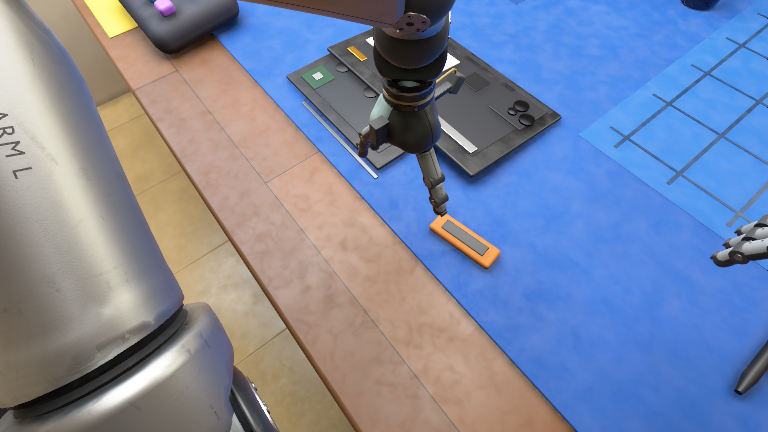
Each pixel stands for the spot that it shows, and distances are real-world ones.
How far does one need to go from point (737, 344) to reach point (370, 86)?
810mm

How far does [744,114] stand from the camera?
863 millimetres

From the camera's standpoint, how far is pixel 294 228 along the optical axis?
0.760 metres

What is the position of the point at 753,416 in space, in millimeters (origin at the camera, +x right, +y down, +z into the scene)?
(531, 288, 574)

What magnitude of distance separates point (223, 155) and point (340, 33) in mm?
457

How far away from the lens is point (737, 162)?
80.0 centimetres

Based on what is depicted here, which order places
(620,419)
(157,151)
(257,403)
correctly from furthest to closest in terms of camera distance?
(157,151) → (620,419) → (257,403)

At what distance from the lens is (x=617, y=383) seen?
601 millimetres

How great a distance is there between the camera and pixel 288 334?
1.404 metres

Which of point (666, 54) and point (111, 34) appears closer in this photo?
point (666, 54)

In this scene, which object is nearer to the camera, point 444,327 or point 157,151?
point 444,327

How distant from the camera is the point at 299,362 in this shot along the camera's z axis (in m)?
1.355

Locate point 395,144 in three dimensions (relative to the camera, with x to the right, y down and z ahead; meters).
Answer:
(0.014, -0.086, 0.482)

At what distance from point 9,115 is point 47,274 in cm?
7.1

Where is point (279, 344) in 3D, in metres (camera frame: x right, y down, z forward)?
(-0.363, 0.446, 1.387)

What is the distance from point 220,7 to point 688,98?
1131 mm

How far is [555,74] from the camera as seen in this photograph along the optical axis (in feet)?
3.100

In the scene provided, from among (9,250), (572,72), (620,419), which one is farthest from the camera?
(572,72)

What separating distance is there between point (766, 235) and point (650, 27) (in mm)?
896

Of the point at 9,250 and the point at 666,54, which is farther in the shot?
the point at 666,54

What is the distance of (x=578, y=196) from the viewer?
771 mm

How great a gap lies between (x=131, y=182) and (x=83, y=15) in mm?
801

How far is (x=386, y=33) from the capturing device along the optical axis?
14.24 inches
